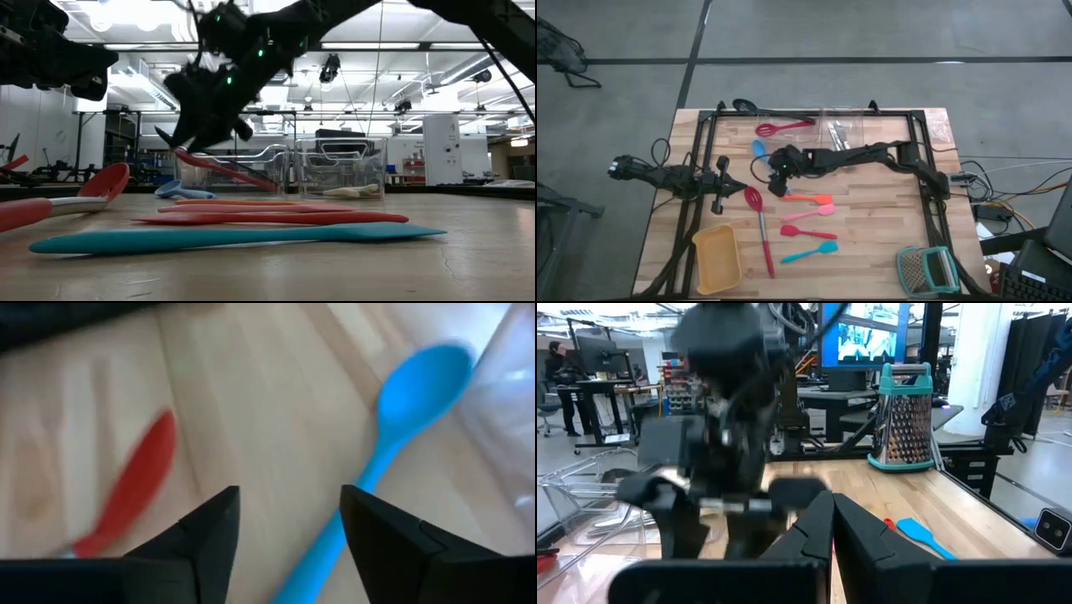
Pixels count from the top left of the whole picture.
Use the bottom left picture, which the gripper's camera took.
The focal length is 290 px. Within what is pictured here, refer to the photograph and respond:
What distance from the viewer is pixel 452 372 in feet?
0.652

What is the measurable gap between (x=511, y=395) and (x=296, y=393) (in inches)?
6.53

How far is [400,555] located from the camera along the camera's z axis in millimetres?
69

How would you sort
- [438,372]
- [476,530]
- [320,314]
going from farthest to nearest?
[320,314], [438,372], [476,530]

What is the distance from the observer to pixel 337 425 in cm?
22.4

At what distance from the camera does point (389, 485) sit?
19.9 centimetres

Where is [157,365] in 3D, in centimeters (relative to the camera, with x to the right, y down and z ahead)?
(-10.7, -8.4, 27.5)

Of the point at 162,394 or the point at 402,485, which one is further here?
the point at 162,394

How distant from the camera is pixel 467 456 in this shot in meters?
0.201

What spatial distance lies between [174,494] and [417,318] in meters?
0.268

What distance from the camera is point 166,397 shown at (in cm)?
25.6

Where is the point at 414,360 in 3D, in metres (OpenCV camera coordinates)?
(0.114, -0.073, 0.220)

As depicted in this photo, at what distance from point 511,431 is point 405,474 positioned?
8.7cm

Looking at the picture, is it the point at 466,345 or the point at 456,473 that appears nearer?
the point at 456,473

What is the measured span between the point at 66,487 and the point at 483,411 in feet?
1.086

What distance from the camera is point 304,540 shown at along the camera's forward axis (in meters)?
0.190

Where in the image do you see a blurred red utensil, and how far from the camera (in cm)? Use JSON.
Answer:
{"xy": [135, 485], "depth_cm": 18.7}

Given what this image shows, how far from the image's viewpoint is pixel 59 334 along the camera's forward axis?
12.05 inches
